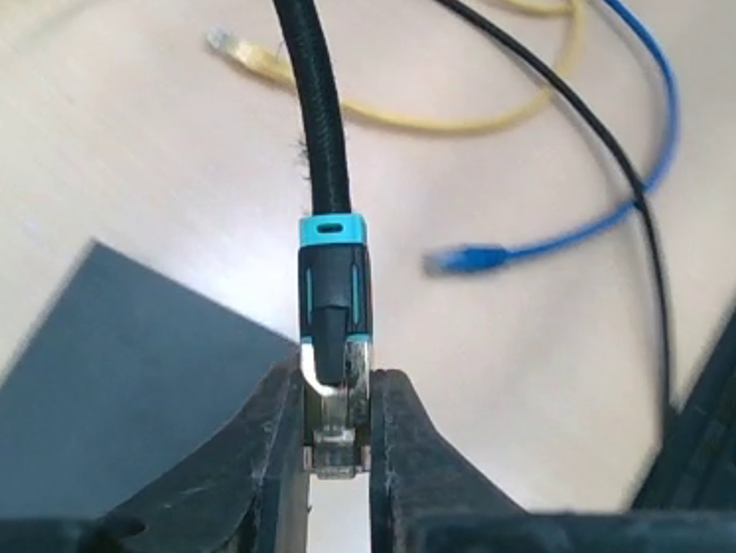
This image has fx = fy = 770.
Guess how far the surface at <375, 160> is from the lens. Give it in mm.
406 millimetres from the camera.
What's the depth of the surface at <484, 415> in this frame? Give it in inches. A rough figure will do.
About 15 inches from the camera.
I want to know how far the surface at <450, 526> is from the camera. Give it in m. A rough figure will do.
Roughly 0.03 metres from the viewpoint.
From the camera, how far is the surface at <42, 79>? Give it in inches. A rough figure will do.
14 inches from the camera.
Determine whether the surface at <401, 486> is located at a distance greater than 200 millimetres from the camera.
no
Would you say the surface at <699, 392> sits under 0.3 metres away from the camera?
no
